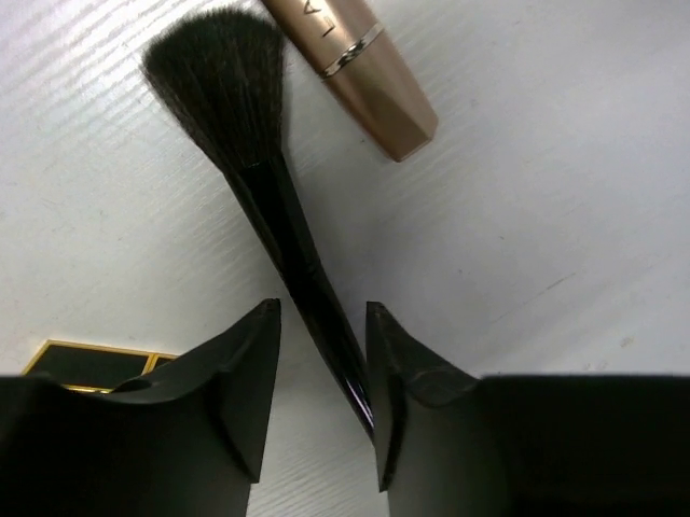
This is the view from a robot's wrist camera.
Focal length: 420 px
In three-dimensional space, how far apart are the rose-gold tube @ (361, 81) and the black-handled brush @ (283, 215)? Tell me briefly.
Taking depth into account, the rose-gold tube @ (361, 81) and the black-handled brush @ (283, 215) are 46 millimetres apart.
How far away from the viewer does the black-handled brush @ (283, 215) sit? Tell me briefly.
The black-handled brush @ (283, 215) has a depth from the camera of 132 millimetres.
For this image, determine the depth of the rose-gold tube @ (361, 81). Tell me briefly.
The camera sees the rose-gold tube @ (361, 81) at a depth of 109 millimetres.
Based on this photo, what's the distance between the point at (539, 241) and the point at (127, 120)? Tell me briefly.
The point at (539, 241) and the point at (127, 120) are 145 millimetres apart.
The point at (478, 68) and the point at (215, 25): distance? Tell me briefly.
The point at (215, 25) lies at a distance from the point at (478, 68) of about 77 millimetres.
